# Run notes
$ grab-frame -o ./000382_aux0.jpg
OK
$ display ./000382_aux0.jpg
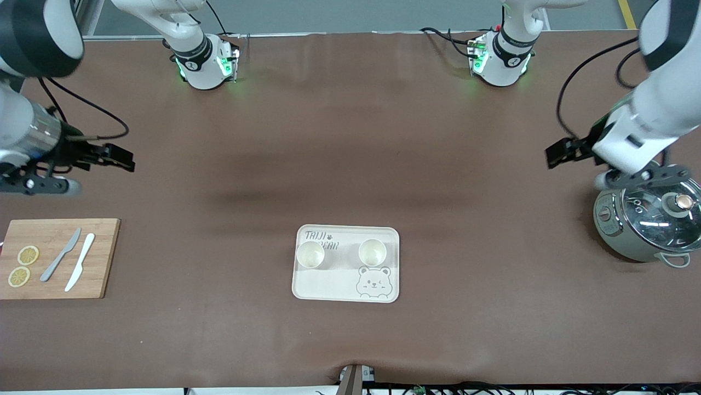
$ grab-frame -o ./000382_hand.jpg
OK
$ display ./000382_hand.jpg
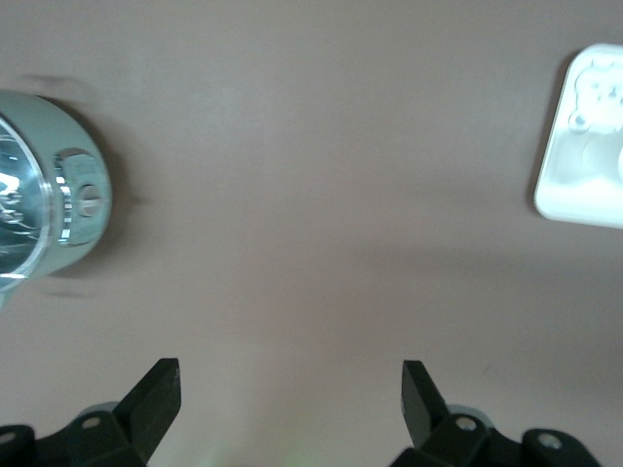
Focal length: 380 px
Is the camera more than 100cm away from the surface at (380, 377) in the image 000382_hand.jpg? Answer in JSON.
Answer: {"result": false}
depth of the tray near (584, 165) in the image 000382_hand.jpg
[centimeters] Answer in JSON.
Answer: {"result_cm": 50.7}
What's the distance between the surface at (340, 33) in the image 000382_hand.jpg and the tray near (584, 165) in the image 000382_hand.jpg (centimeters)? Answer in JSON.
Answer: {"result_cm": 37.3}
